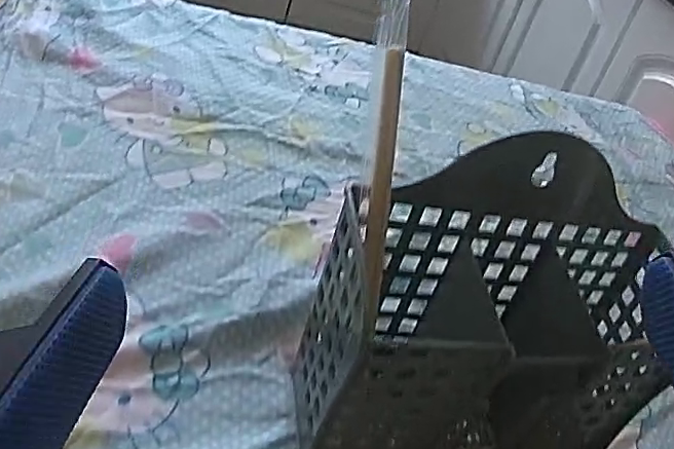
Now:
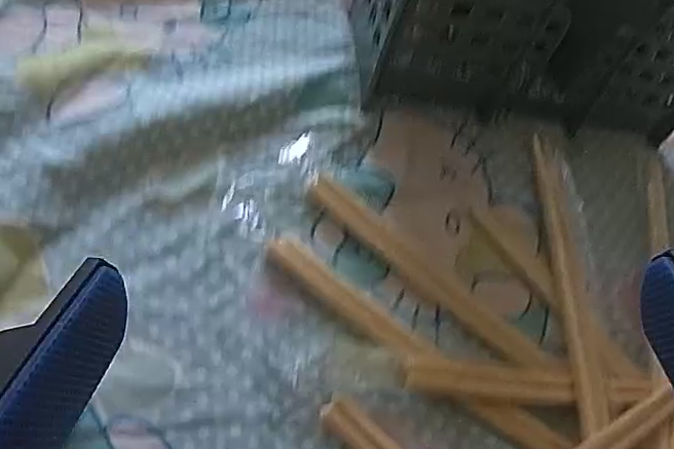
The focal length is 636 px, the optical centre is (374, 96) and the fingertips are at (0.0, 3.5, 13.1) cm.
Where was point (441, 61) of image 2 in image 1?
[372, 436]
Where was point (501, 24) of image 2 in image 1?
[431, 399]
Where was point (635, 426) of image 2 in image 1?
out of view
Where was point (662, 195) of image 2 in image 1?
out of view
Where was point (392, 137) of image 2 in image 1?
out of view
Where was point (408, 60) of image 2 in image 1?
[340, 442]
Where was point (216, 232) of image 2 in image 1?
out of view
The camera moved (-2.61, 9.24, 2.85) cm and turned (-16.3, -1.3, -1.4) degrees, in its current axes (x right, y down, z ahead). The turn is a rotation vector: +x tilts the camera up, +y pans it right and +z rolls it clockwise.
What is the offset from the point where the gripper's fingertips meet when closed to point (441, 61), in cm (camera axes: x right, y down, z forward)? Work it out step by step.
Match in image 1: (372, 436)
Lens distortion: too large to triangulate
Depth by eye ≈ 26.3 cm
Right of the camera = (x - centre x) · depth / focal length = (441 - 374) · 26.3 / 636 = 2.8 cm
Down from the camera = (y - centre y) · depth / focal length = (61 - 96) · 26.3 / 636 = -1.4 cm
Offset = (right, down, depth) - fingertips = (2.8, -1.4, 26.3) - (0.0, 3.5, 13.1) = (2.8, -4.9, 13.2) cm
Between the fingers? no
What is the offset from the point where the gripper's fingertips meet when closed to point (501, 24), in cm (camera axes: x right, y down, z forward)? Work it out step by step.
Match in image 1: (431, 399)
Lens distortion: too large to triangulate
Depth by eye ≈ 24.9 cm
Right of the camera ≈ 5.1 cm
Down from the camera ≈ -2.9 cm
Offset = (right, down, depth) - fingertips = (5.1, -2.9, 24.9) - (0.0, 3.5, 13.1) = (5.1, -6.4, 11.8) cm
Between the fingers? no
